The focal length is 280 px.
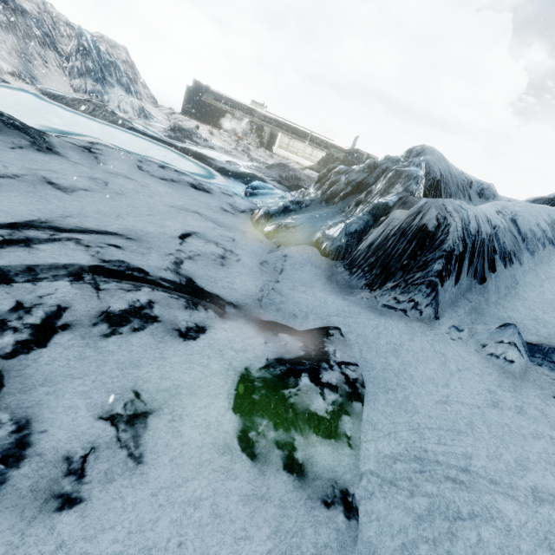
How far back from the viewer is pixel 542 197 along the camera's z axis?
16.5 metres

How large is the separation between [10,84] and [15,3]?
38.1 ft

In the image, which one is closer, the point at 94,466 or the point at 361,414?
the point at 94,466

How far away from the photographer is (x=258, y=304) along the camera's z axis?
581cm

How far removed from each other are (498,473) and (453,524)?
34.9 inches

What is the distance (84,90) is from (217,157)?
516 inches

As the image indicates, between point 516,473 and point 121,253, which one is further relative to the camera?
point 121,253

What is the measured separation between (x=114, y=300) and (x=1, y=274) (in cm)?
142

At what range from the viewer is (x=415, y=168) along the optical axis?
8.67 m

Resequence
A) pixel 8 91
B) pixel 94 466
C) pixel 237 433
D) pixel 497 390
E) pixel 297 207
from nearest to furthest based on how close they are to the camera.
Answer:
pixel 94 466
pixel 237 433
pixel 497 390
pixel 297 207
pixel 8 91

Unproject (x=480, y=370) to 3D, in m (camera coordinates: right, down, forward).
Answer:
(3.29, 1.51, 4.49)

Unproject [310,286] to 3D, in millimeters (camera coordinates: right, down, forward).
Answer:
(851, 232, 7074)

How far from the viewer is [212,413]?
3143mm

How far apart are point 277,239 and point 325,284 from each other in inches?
127

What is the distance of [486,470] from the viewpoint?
3137mm

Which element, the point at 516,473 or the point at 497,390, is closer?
the point at 516,473

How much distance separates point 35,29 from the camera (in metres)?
23.6

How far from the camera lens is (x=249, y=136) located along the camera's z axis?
46031 mm

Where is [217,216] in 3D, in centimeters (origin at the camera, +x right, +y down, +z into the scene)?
(-223, -227, 1028)

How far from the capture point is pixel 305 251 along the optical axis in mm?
8703

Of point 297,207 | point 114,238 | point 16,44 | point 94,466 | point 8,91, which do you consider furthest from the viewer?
point 16,44

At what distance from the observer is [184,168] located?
16.5 m

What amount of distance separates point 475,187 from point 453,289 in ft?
29.0
